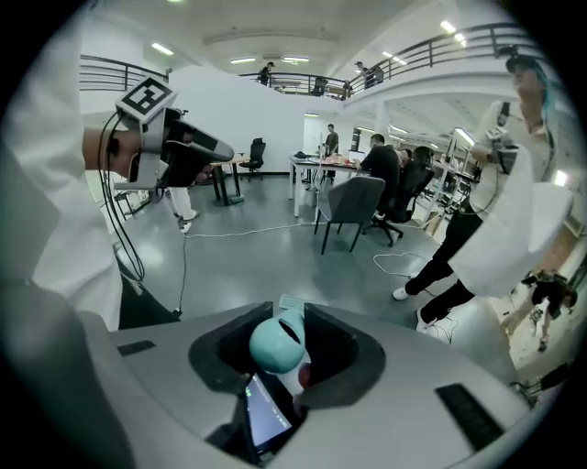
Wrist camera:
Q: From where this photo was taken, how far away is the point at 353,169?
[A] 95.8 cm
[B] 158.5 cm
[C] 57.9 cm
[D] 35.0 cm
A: [B]
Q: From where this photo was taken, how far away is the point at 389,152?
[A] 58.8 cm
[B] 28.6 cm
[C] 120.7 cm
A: [C]
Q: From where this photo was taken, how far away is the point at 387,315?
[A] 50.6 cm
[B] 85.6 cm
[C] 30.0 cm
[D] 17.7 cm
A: [B]
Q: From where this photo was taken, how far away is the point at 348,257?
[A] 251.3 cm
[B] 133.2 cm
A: [B]
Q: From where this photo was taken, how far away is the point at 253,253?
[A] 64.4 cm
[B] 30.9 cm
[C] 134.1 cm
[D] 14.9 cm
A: [C]
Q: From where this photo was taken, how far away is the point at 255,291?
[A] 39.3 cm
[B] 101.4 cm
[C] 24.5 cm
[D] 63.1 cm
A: [B]
